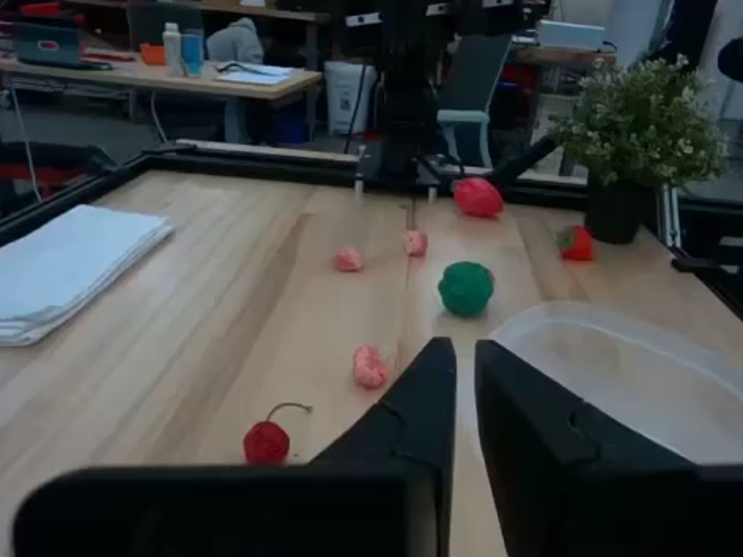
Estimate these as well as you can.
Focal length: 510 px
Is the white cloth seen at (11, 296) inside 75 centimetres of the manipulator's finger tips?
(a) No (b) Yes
(b)
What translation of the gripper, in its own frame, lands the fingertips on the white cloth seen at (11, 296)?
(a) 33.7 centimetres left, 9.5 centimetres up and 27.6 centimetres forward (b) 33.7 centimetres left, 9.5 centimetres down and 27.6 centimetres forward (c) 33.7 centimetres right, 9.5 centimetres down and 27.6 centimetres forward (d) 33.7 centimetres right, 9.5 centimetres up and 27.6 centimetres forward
(b)
